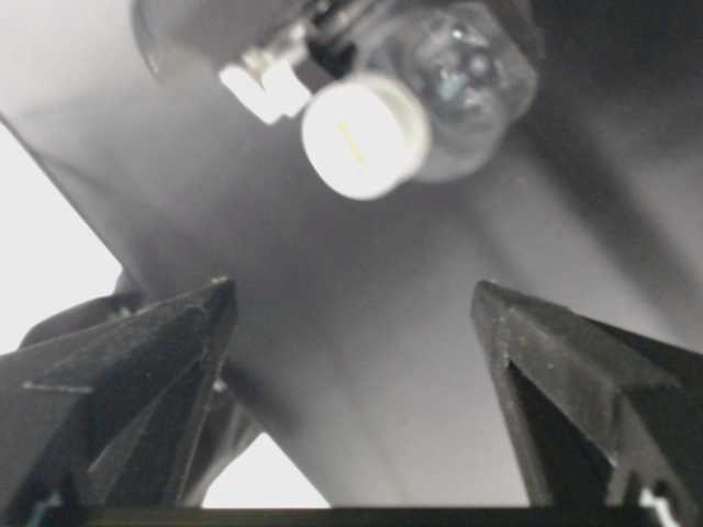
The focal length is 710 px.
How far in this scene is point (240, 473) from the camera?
1025 millimetres

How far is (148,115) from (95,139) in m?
0.052

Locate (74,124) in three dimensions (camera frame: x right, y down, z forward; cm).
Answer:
(-19.4, -10.7, 50.7)

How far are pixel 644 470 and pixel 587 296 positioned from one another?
1.134 feet

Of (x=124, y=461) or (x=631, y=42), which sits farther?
(x=631, y=42)

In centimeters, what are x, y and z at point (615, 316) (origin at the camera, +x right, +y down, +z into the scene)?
(15.3, 2.4, 40.8)

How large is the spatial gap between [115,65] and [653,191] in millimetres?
345

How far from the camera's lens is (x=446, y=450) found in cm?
48.5

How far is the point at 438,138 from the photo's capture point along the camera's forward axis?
272 mm

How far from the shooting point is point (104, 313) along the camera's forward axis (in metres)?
0.556

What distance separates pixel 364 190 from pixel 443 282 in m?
0.227

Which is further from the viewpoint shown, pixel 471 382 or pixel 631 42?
pixel 471 382

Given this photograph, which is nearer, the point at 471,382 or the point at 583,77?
the point at 583,77

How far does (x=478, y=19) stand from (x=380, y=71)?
5.4cm

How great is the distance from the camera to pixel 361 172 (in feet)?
0.723

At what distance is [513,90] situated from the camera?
31.0 centimetres

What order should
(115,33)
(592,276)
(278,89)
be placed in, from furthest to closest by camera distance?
(115,33)
(592,276)
(278,89)

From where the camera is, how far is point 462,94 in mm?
268

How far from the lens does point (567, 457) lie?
12.0cm

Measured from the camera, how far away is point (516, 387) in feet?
0.427

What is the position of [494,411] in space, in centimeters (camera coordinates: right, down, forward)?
(9.5, 8.8, 46.0)

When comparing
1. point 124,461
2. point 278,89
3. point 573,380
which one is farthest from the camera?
point 278,89

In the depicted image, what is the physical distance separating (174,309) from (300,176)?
332mm
